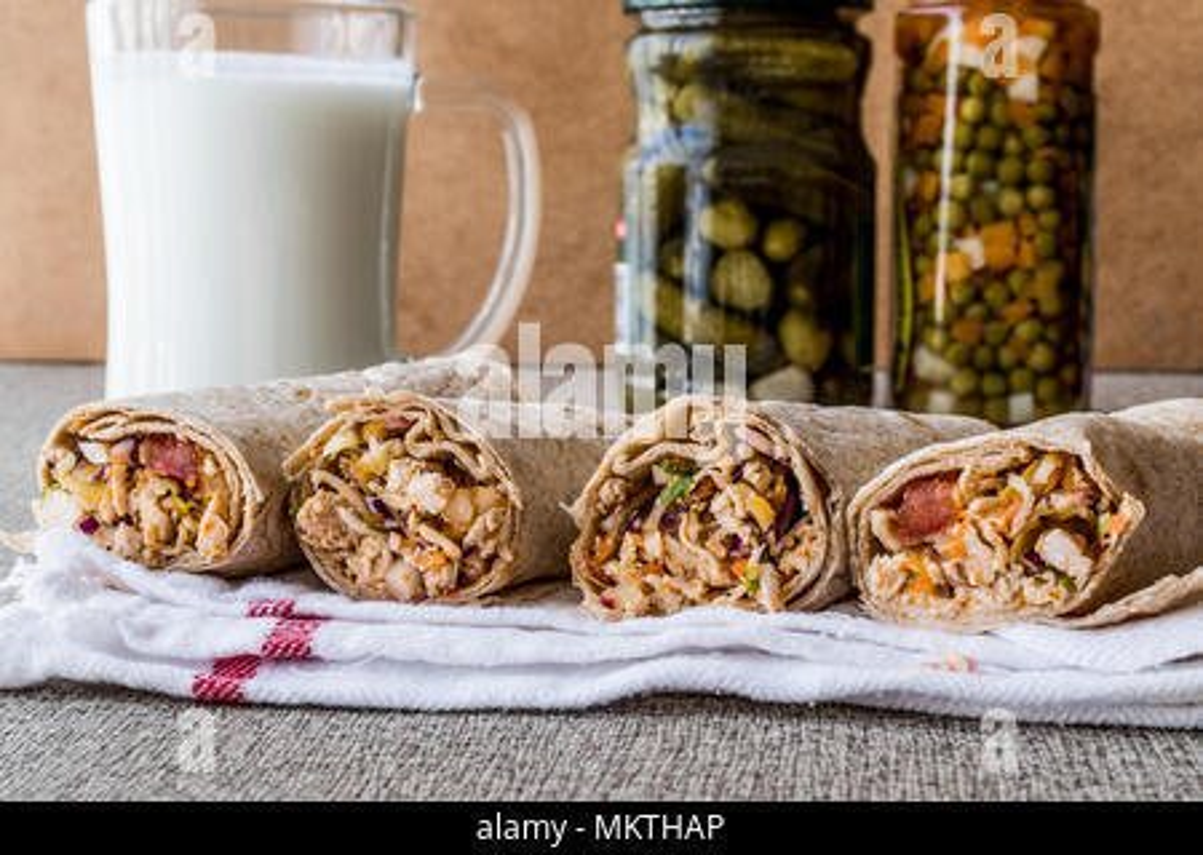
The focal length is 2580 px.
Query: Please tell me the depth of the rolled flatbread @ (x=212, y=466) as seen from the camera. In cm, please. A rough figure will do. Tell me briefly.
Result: 52 centimetres, roughly.
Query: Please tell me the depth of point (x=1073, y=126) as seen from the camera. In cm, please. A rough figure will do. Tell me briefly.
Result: 66 centimetres, roughly.
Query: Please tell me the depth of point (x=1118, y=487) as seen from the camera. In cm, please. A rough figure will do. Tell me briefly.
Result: 48 centimetres, roughly.
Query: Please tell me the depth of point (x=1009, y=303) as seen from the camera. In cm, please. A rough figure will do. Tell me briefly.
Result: 66 centimetres, roughly.
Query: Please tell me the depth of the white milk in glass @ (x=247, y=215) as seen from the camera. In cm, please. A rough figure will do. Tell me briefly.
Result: 65 centimetres, roughly.
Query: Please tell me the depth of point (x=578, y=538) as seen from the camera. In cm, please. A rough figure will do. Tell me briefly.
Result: 52 centimetres, roughly.
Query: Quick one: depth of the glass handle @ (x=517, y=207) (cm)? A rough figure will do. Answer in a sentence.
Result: The depth is 72 centimetres.
